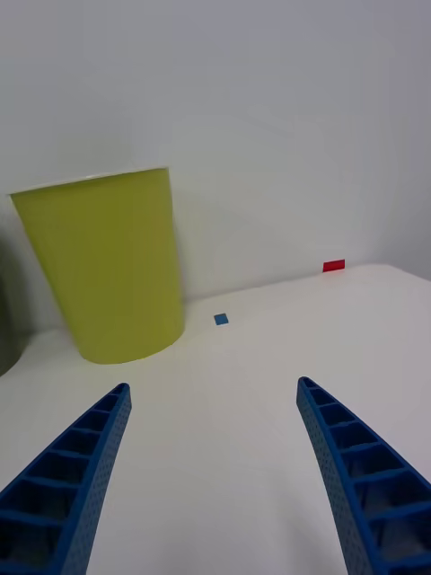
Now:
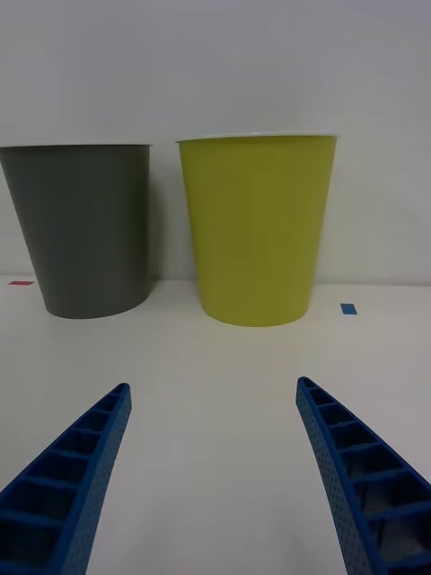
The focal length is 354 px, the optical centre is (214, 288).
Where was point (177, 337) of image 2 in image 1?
[55, 393]
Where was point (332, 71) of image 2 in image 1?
[156, 108]
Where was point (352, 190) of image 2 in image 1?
[201, 211]
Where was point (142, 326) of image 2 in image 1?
[15, 392]
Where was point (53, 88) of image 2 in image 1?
out of view
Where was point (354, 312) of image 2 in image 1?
[226, 321]
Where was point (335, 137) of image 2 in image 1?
[166, 169]
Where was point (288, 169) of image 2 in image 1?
[127, 206]
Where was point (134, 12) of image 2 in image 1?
out of view
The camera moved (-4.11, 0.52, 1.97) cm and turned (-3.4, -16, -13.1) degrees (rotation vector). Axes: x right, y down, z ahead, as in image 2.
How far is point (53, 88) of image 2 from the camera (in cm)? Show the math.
Same point in image 1: out of view, so can't triangulate
Depth: about 55.0 cm
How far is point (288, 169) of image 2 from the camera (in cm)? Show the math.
Same point in image 1: (127, 206)
Lens distortion: small
With the camera's turn undone = (127, 206) rotated by (3.4, 16, 13.1) degrees = (249, 179)
Shift in x = 249 - 288 = -39 px
Pixels from centre = 249 - 214 = 35 px
Depth = (focal length * move right - pixels from centre * move ahead) / shift = (354 * (-4.11) - 35 * 1.97) / (-39) = (-1454.94 - 68.95) / (-39) = -1523.89 / (-39) = 39.1 cm
